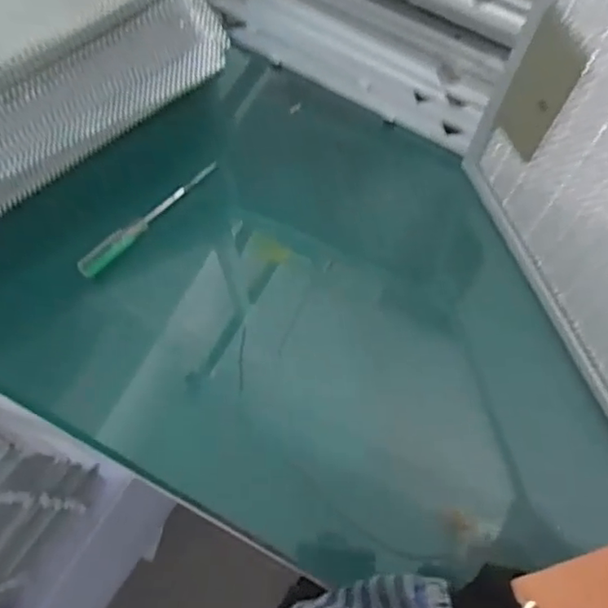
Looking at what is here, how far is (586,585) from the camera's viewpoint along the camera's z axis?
0.229m

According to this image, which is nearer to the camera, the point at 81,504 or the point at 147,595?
the point at 81,504

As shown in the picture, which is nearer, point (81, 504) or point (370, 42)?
point (370, 42)

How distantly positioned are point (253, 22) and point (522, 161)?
26.3 cm

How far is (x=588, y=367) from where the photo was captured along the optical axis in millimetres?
385

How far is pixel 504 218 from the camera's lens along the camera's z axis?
16.87 inches

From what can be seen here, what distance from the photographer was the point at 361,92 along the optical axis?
0.484 meters

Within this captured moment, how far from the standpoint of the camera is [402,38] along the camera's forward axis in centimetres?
47.4

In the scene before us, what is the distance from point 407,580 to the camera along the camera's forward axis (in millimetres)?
263

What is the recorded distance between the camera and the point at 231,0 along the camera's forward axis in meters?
0.509

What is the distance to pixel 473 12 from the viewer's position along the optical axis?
46.0cm

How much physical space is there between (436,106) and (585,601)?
35.7 centimetres

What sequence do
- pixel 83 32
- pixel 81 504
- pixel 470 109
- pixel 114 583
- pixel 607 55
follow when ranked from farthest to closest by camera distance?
1. pixel 114 583
2. pixel 81 504
3. pixel 470 109
4. pixel 83 32
5. pixel 607 55

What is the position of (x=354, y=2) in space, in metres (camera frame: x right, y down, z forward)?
(0.040, -0.243, 0.484)

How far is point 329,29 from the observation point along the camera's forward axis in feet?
1.589

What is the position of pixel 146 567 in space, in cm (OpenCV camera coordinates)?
(-31.7, 53.0, 120.3)

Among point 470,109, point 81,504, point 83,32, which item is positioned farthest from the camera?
point 81,504

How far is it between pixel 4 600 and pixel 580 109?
84.6 cm

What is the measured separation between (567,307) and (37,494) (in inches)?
23.00

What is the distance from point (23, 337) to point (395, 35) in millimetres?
463

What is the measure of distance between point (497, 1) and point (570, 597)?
1.337 ft

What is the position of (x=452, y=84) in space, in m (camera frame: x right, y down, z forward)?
(0.113, -0.167, 0.458)
